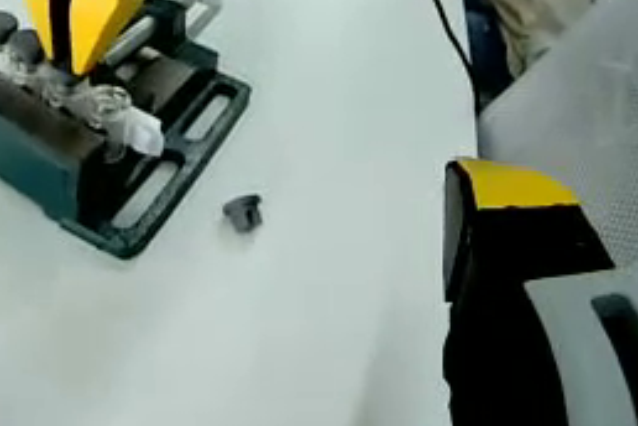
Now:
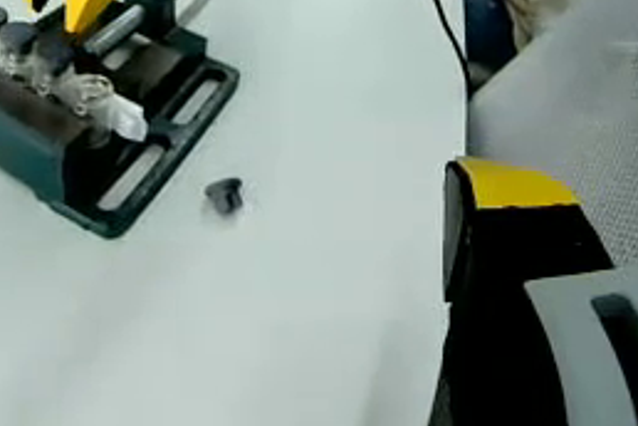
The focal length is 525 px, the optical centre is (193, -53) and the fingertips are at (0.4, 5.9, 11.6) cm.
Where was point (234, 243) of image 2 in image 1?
[249, 260]
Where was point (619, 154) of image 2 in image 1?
[632, 162]
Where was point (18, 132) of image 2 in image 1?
[28, 144]
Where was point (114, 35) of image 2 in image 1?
[126, 47]
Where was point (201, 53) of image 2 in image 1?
[212, 67]
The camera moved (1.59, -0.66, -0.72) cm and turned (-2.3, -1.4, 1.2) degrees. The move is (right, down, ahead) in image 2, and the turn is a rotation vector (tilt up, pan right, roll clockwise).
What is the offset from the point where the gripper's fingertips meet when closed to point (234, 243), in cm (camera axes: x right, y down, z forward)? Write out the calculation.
In image 1: (249, 260)
Lens distortion: too large to triangulate
Depth by eye ≈ 21.7 cm
Right of the camera ≈ 1.9 cm
Down from the camera ≈ 13.9 cm
From the fingertips = (right, down, depth) − fingertips = (1.9, 13.9, 21.7) − (0.4, 5.9, 11.6) = (1.5, 8.0, 10.1) cm
Between the fingers? no
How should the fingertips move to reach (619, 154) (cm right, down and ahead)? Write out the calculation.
In image 1: (632, 162)
Lens distortion: too large to triangulate
Depth by eye ≈ 19.7 cm
Right of the camera ≈ 23.1 cm
Down from the camera ≈ 11.3 cm
From the fingertips = (right, down, depth) − fingertips = (23.1, 11.3, 19.7) − (0.4, 5.9, 11.6) = (22.7, 5.4, 8.1) cm
Between the fingers? no
